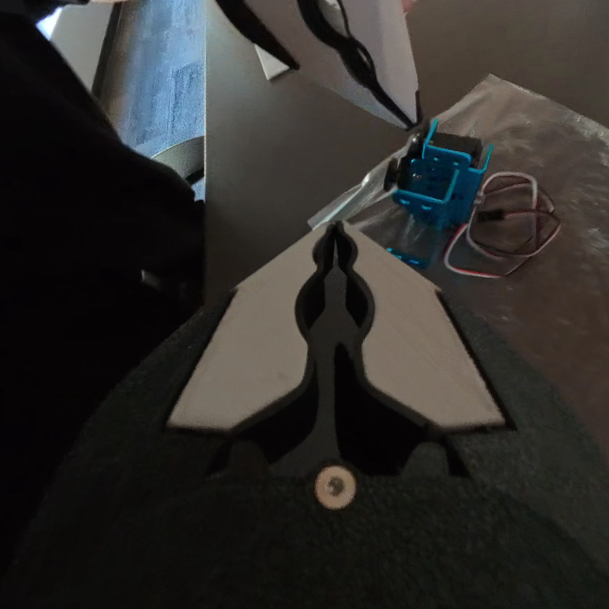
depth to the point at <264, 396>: 7 cm
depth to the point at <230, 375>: 8 cm
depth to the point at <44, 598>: 5 cm
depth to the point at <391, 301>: 9 cm
